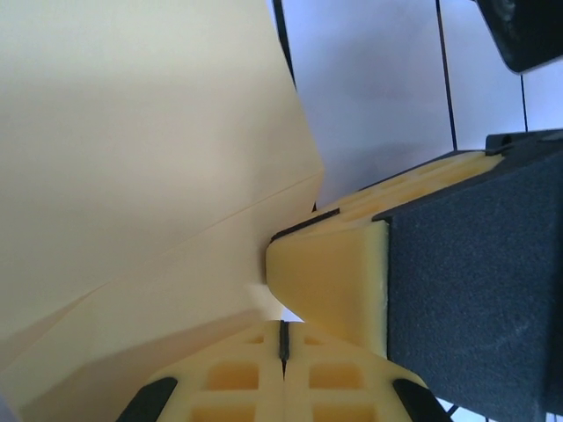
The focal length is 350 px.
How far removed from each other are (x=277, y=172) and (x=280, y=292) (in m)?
0.04

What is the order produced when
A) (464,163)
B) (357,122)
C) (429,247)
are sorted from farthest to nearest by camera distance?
1. (357,122)
2. (464,163)
3. (429,247)

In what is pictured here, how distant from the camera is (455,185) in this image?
0.232 ft

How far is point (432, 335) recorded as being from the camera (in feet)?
0.23

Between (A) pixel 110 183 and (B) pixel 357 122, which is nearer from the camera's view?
(A) pixel 110 183

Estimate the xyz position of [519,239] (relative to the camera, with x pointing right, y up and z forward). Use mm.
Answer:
(46, -5, 66)

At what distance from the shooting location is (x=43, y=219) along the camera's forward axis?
6.9cm

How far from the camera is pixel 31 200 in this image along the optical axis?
2.68 inches

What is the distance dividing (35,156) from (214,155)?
3.9 cm

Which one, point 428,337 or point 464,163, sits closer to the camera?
point 428,337

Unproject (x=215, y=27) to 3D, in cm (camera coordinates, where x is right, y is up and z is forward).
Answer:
(-1.7, 5.0, 9.3)

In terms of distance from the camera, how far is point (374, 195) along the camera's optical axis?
100mm

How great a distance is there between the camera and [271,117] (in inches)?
4.08

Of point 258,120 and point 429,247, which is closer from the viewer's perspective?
point 429,247

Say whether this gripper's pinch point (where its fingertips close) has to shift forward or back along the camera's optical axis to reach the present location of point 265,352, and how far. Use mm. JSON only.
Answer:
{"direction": "back", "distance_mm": 20}

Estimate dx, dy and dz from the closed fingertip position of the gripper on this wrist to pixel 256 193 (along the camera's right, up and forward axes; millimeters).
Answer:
(-8, 40, 6)

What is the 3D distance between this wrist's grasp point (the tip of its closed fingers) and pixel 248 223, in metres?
0.03

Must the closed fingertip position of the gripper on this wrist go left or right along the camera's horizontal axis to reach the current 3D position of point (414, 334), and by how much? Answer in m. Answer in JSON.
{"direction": "right", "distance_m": 0.026}

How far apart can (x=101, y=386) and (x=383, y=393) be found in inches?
2.34

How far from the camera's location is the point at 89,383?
7.4 cm

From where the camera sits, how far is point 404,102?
5.70 inches

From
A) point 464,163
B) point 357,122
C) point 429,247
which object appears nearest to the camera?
point 429,247

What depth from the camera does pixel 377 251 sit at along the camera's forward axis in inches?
2.73

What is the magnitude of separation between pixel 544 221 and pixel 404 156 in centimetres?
8.3

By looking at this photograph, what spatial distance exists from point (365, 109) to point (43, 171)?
0.10 meters

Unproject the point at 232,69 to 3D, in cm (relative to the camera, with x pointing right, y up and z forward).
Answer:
(-1.3, 4.0, 9.6)

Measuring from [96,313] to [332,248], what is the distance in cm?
5.3
